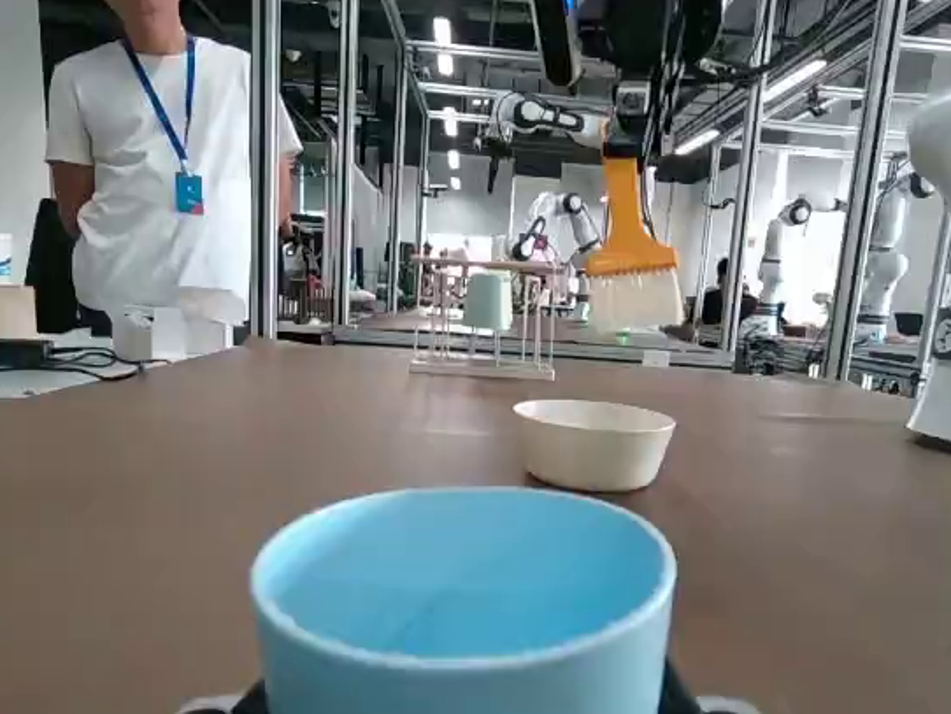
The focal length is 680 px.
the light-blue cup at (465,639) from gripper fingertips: 0.8 centimeters
